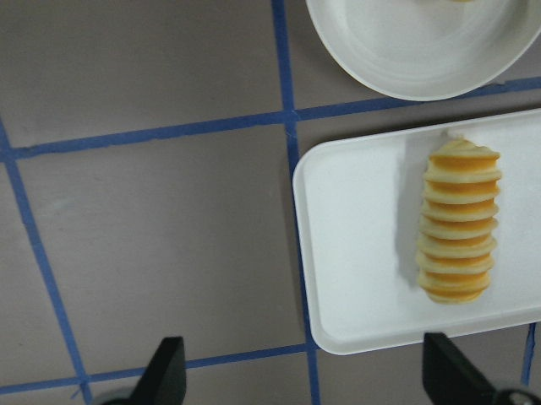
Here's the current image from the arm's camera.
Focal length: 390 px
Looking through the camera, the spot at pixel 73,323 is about 385 mm away.
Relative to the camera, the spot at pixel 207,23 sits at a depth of 304 mm.
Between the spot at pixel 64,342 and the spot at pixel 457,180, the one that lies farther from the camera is the spot at pixel 64,342.
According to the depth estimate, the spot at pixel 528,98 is 342 mm from the camera.
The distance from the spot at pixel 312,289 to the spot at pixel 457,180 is 165 mm.
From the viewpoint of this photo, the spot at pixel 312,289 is 384 mm away.
